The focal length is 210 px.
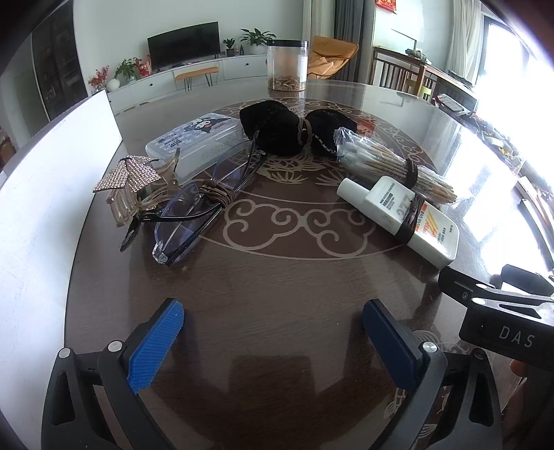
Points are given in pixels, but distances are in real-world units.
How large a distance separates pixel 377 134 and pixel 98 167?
0.408m

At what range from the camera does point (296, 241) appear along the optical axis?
159 mm

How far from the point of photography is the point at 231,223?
0.549 ft

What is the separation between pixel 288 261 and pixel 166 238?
0.090m

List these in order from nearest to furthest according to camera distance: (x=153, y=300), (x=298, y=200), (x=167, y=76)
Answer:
(x=153, y=300), (x=298, y=200), (x=167, y=76)

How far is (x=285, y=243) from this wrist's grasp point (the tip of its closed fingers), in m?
0.045

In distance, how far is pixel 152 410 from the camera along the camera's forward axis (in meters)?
0.086

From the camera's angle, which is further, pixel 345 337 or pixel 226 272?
pixel 226 272

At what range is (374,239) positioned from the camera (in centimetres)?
16.1

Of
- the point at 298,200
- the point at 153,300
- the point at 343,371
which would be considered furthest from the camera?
the point at 298,200

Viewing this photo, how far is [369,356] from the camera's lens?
0.110 metres

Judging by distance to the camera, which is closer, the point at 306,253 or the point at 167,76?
the point at 306,253

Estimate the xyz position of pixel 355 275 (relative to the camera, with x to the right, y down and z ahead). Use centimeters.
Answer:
(5.8, 2.2, 14.3)

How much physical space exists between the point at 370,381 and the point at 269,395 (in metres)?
0.060

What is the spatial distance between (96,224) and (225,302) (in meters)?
0.168

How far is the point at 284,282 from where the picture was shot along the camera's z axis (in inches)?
5.50

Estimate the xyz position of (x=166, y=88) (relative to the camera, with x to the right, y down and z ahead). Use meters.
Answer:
(-1.385, -2.026, 2.015)

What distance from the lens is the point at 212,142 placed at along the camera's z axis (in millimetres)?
196

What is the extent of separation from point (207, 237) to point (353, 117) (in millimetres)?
331

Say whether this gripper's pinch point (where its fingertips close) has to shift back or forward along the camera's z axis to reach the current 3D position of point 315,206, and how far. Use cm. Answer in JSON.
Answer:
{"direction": "forward", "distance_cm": 4.9}

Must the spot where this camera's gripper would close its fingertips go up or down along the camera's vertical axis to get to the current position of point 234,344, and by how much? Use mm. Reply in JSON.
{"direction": "down", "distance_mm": 24}

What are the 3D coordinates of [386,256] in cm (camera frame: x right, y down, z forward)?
(8.8, 0.9, 15.2)

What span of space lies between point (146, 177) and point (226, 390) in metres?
0.143

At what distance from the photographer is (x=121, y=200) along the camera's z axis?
0.112 metres

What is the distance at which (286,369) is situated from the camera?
10.8 cm

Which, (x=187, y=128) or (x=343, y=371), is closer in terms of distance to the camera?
(x=343, y=371)

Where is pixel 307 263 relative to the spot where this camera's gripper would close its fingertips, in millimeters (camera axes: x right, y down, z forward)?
(24, -21, 18)
